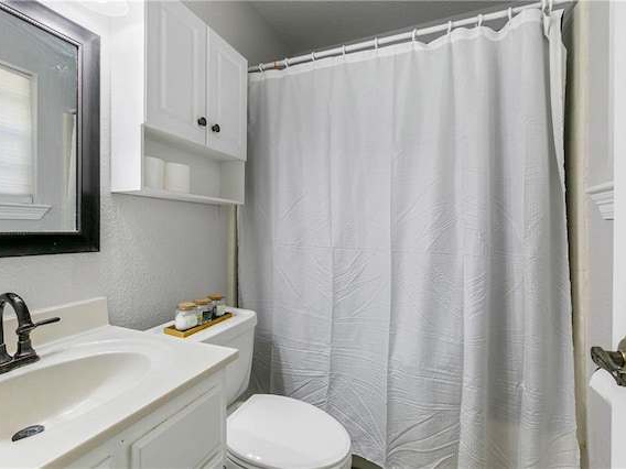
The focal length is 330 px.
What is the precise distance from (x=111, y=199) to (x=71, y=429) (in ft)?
2.52

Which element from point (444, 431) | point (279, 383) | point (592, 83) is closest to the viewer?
point (592, 83)

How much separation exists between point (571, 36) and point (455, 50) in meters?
0.45

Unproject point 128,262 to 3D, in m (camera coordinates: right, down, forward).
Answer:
(-0.66, 0.10, 1.17)

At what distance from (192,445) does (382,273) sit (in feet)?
3.18

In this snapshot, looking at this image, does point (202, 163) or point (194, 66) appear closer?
point (194, 66)

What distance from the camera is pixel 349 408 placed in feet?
4.99

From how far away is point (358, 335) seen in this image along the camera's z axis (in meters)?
1.51

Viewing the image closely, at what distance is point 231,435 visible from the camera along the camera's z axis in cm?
114

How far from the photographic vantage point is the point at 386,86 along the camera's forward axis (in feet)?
4.78

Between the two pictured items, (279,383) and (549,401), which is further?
(279,383)

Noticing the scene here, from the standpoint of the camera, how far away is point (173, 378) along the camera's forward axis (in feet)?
2.36

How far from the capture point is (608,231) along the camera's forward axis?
1.01 meters

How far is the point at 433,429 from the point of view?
4.48 feet

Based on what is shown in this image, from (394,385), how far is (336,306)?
410 millimetres

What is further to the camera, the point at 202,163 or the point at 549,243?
the point at 202,163

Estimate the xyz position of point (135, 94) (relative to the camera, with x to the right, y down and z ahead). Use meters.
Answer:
(-0.56, -0.44, 1.04)

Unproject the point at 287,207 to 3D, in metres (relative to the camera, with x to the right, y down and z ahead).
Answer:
(-0.13, -0.13, 1.63)

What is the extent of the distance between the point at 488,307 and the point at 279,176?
1.08 m

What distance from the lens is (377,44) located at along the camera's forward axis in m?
1.48

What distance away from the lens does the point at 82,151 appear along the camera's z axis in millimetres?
997

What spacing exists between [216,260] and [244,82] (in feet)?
2.78

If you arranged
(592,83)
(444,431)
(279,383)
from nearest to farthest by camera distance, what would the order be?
(592,83) < (444,431) < (279,383)
